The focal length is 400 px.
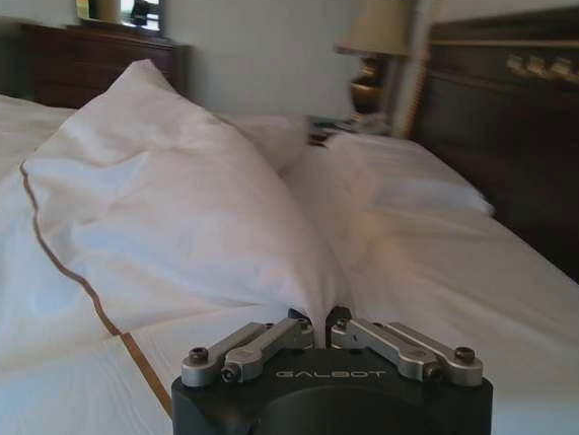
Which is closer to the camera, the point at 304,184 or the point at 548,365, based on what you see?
the point at 548,365

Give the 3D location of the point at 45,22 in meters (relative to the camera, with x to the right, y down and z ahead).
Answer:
(-2.059, -1.644, 3.385)

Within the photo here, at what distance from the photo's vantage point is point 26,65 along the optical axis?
3.08 meters

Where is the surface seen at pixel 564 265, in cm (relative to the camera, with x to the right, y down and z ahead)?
(63.6, 11.0, 89.7)

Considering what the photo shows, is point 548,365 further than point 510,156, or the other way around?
point 510,156

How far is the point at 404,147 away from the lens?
166.2cm

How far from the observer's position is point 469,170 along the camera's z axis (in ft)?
4.54

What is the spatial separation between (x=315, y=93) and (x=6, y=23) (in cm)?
239.8

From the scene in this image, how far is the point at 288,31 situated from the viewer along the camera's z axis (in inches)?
135.10

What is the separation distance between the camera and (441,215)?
980 mm

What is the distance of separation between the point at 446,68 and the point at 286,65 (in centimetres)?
213.6

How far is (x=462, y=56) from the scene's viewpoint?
151.0 cm

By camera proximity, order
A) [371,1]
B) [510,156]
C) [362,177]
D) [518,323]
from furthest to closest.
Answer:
[371,1] > [362,177] > [510,156] > [518,323]

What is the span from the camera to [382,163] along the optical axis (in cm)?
139.3

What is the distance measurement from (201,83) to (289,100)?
808 millimetres

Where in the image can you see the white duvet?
(181, 210)

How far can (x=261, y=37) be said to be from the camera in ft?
11.31

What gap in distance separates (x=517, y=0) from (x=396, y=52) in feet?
3.08
